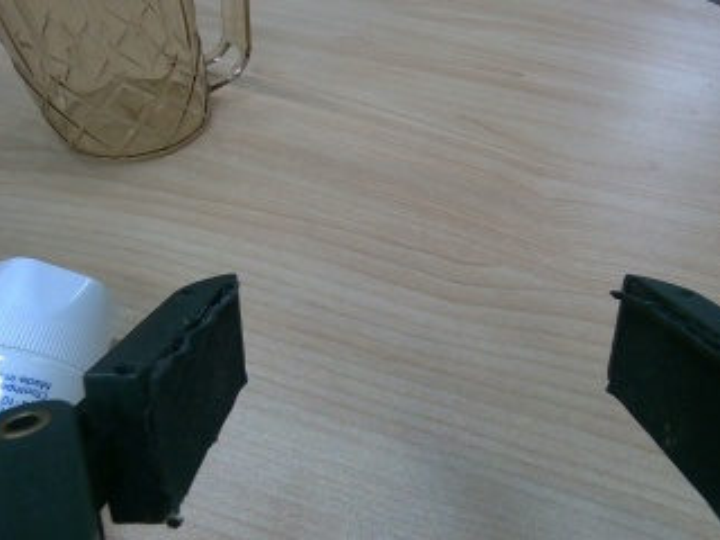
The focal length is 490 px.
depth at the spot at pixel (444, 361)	6 in.
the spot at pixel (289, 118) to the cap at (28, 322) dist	6 in.
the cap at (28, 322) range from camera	5 in.
